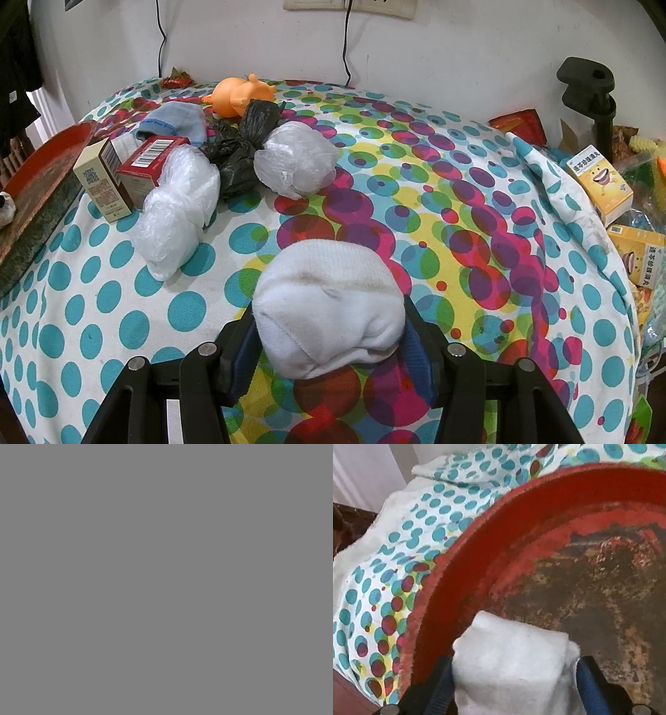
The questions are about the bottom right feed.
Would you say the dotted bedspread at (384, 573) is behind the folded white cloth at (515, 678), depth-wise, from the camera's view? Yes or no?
yes
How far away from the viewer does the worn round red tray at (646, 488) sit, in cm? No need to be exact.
About 20 cm from the camera.
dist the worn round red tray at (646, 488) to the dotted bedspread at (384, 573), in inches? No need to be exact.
Around 13 in.
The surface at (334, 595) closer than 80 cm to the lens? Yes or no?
yes
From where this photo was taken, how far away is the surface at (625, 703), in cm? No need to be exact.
Approximately 7 cm.
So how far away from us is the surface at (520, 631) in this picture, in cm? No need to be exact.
12 cm from the camera.
